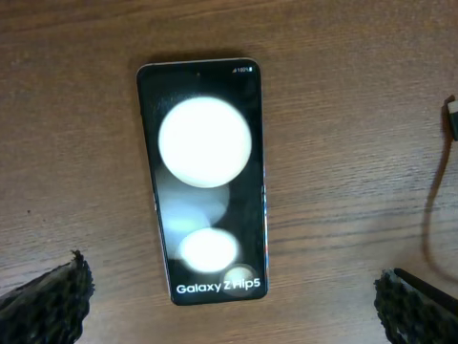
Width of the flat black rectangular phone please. 7.1 centimeters.
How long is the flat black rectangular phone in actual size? 16.5 centimeters.
